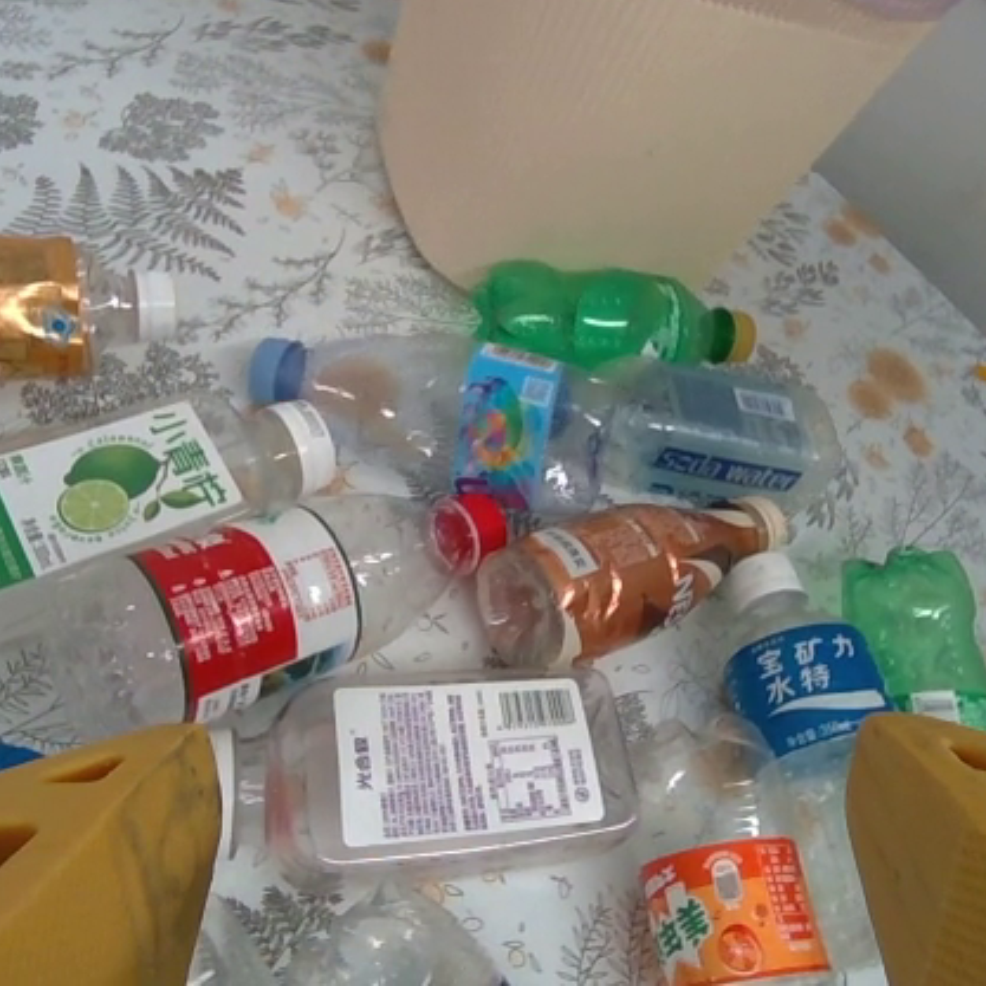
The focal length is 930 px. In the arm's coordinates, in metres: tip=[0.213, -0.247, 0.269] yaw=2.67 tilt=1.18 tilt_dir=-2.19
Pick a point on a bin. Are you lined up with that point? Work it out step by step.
Bin: pixel (597, 109)
Going straight down, the gripper lands: below the image
Gap right in the image ≈ 0.069 m
Gap up in the image ≈ 0.323 m
Image right, in the arm's axes = (cos(yaw), sin(yaw)) = (cos(2.67), sin(2.67)) = (-0.891, 0.454)
Image up, in the arm's axes = (-sin(yaw), cos(yaw)) = (-0.454, -0.891)
Move = gap right * image right + gap up * image up = 0.069 * (-0.891, 0.454) + 0.323 * (-0.454, -0.891) = (-0.208, -0.256) m
Goal = tip + move = (0.213, -0.247) + (-0.208, -0.256) = (0.005, -0.503) m
Length of the move = sqrt((-0.208)^2 + (-0.256)^2) = 0.330 m
Lined up (within 0.02 m)? 0.330 >= 0.02, so no
